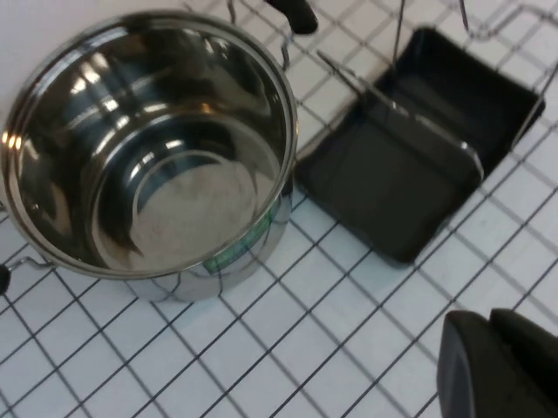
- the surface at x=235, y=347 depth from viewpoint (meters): 0.472
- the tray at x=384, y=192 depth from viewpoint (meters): 0.513
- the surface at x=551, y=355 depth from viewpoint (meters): 0.089
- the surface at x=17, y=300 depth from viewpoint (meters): 0.513
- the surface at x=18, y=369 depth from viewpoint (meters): 0.485
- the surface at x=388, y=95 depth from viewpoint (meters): 0.550
